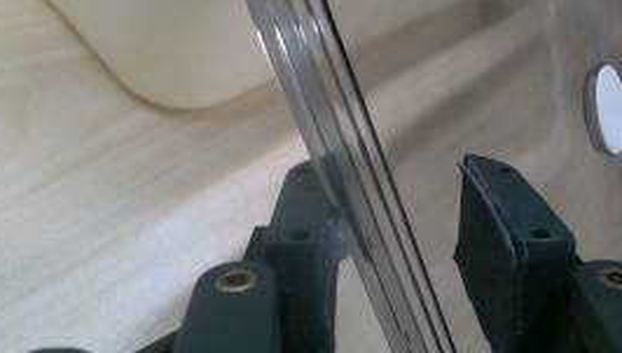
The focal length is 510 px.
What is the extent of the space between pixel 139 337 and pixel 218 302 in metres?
0.094

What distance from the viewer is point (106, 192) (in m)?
0.167

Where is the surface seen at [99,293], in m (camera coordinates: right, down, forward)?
(-0.060, 0.033, 0.150)

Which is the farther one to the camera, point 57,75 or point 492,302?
point 57,75

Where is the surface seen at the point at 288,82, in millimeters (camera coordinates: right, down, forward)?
(-4, -16, 88)

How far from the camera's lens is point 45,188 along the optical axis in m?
0.162

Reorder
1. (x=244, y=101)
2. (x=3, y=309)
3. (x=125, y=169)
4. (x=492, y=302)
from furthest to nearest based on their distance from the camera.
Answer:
(x=244, y=101) → (x=125, y=169) → (x=3, y=309) → (x=492, y=302)

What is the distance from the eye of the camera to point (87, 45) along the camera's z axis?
19.7cm

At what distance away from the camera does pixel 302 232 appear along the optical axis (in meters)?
0.080

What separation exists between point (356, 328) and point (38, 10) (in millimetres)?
166

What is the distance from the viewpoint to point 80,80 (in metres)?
0.188

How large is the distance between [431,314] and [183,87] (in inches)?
4.86

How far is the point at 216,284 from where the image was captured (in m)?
0.070

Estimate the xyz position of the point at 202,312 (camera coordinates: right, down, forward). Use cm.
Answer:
(-1.3, 1.7, 6.4)

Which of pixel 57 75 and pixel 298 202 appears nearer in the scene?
pixel 298 202

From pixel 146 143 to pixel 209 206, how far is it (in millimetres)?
32

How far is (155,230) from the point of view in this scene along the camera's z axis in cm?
16.6

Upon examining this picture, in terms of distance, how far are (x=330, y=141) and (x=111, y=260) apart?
3.87 inches

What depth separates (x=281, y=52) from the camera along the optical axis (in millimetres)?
87

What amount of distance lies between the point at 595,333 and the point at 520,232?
1.8cm

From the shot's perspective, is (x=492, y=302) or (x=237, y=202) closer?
(x=492, y=302)

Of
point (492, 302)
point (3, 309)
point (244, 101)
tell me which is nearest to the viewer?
point (492, 302)

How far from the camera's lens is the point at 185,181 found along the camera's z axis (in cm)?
18.0
